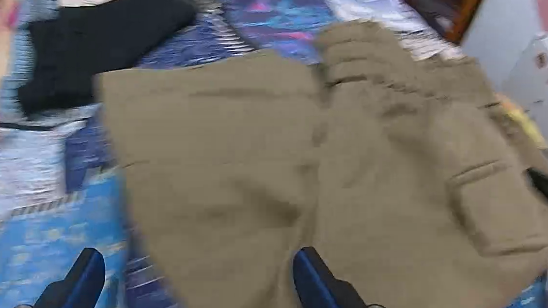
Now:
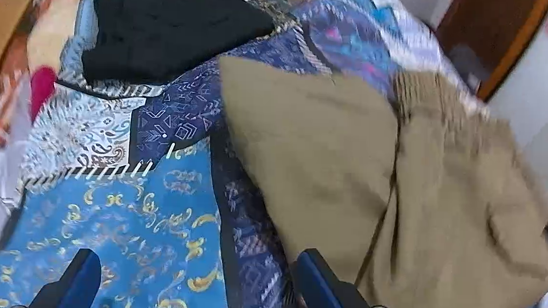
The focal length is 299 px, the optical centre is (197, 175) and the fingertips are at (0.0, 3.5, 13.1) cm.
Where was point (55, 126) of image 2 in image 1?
[4, 168]
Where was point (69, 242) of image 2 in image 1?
[18, 283]
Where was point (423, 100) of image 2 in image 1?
[350, 62]
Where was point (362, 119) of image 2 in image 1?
[265, 105]
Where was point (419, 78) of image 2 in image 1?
[345, 35]
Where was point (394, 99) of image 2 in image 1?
[322, 66]
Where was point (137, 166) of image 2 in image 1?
[72, 196]
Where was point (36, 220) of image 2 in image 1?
out of view
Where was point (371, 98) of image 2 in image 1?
[286, 73]
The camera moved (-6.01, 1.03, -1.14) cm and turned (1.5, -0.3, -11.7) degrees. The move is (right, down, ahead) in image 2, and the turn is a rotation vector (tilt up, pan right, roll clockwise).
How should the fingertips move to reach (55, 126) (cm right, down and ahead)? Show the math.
In image 1: (4, 168)
Lens distortion: too large to triangulate
Depth ≈ 30.8 cm
Right of the camera ≈ -16.1 cm
Down from the camera ≈ -5.6 cm
Offset = (right, down, depth) - fingertips = (-16.1, -5.6, 30.8) - (0.0, 3.5, 13.1) = (-16.1, -9.1, 17.7) cm
Between the fingers? no
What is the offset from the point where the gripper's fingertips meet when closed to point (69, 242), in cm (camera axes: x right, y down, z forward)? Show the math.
In image 1: (18, 283)
Lens distortion: too large to triangulate
Depth ≈ 20.9 cm
Right of the camera ≈ -9.8 cm
Down from the camera ≈ 5.1 cm
Offset = (right, down, depth) - fingertips = (-9.8, 5.1, 20.9) - (0.0, 3.5, 13.1) = (-9.8, 1.6, 7.8) cm
Between the fingers? no
